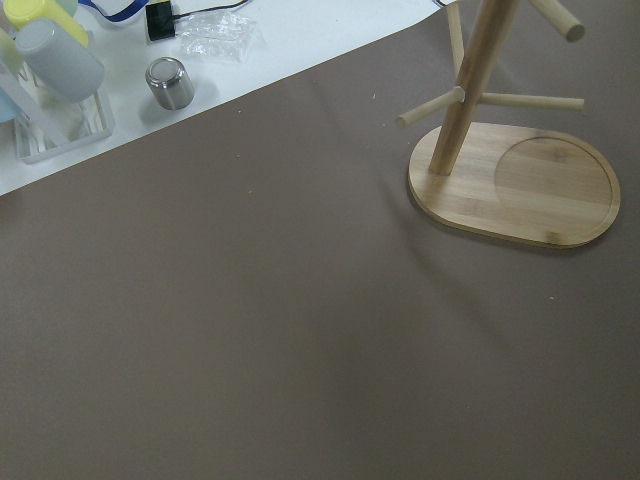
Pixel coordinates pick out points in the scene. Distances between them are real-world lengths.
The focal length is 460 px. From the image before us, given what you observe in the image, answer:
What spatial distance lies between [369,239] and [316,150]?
4.93 inches

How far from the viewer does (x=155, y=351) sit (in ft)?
1.489

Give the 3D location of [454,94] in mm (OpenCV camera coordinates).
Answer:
(109, -120, 377)

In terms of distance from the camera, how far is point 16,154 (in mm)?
669

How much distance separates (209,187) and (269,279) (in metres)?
0.131

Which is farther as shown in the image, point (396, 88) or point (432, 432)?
point (396, 88)

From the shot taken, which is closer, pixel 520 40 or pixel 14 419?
pixel 14 419

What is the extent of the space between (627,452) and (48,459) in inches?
20.26

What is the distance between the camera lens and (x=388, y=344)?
445mm

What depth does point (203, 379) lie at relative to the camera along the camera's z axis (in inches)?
17.37

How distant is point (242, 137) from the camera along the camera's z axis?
0.545 meters

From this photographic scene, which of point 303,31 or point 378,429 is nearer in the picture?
point 378,429

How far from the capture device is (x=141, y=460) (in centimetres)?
41.6

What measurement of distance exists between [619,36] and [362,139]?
355 mm

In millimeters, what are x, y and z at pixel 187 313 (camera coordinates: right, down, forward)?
(-133, 72, 467)

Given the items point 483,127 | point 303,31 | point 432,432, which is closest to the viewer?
point 432,432

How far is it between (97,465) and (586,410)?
1.451 feet

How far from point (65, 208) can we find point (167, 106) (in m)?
0.239

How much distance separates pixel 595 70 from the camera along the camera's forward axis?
55.8 centimetres

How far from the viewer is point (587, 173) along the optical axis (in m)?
0.497

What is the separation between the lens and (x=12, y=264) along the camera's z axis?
49.8cm

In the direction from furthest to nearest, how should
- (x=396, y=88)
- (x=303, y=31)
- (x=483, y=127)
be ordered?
(x=303, y=31) → (x=396, y=88) → (x=483, y=127)

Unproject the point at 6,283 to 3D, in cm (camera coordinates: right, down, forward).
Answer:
(-33.2, 4.4, 48.9)
